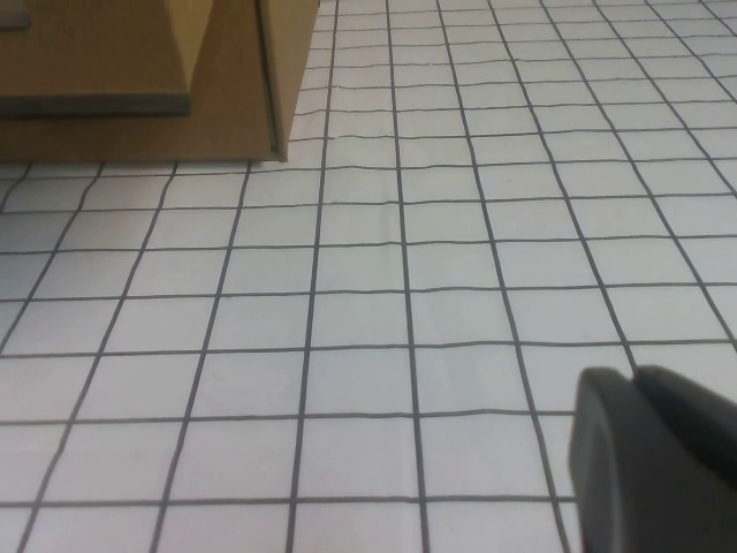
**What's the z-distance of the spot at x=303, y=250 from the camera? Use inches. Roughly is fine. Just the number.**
15

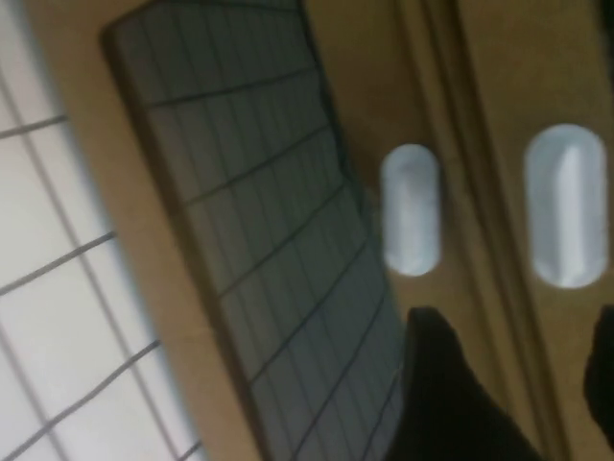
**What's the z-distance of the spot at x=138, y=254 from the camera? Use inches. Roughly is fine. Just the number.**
9

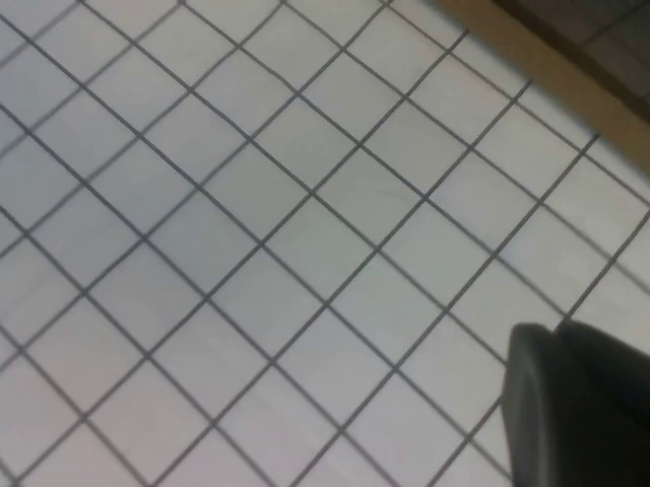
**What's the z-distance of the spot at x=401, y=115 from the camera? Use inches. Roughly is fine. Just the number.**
14

